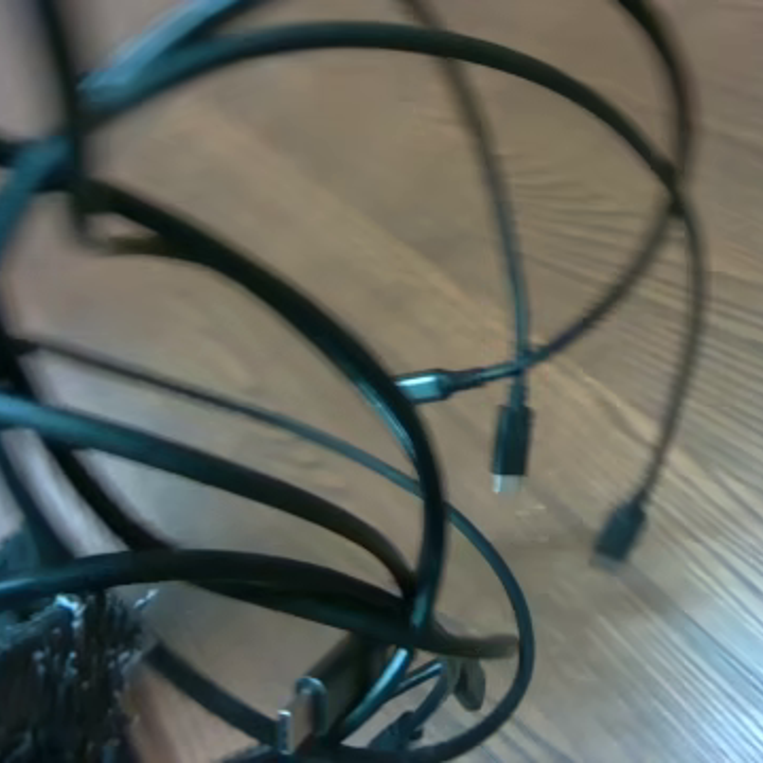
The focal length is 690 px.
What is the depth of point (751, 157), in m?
0.485
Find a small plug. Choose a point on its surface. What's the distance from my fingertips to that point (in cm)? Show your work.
Where the fingertips would meet: at (474, 631), depth ≈ 9.5 cm
Small plug: at (619, 533), depth ≈ 39.0 cm
Forward = object depth − fingertip depth = 39.0 − 9.5 = 29.5 cm
Right of the fingertips ≈ 8.2 cm
Down from the fingertips ≈ 5.3 cm
Distance = √(forward² + right² + down²) = √(29.5² + 8.2² + 5.3²) = 31.1 cm
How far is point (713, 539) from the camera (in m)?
0.371
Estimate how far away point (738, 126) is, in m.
0.502
